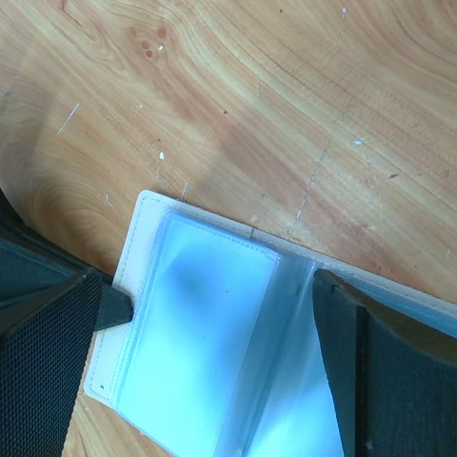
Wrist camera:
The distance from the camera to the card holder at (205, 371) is 16.1 centimeters.
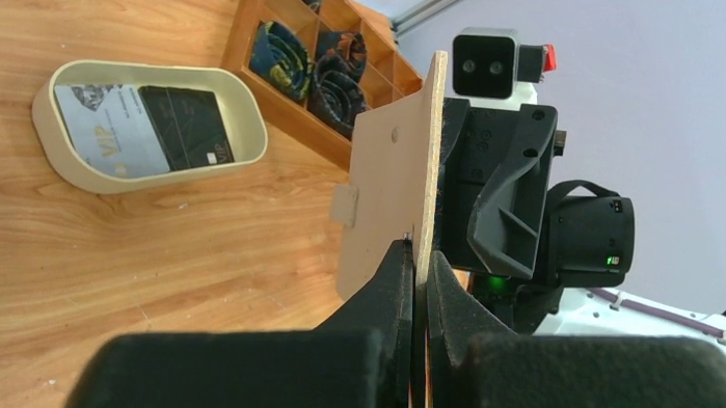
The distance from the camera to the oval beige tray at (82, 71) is 35.6 centimeters.
